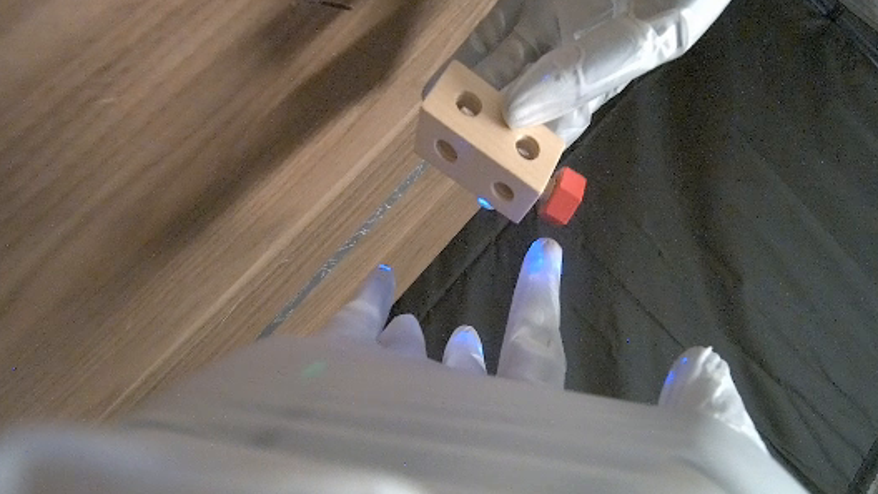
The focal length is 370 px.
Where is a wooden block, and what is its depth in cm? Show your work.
Position in the image: (496, 158)
Edges: (426, 99), (545, 186)
Size in the image = √((545 - 426)² + (186 - 99)²) = 147 px
Physical size ≈ 6.3 cm
Distance = focal length · physical size / size in the image = 370 · 6.3 / 147 = 15.9 cm
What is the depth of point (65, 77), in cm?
13.6
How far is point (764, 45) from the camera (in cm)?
76.7
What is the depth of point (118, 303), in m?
0.212
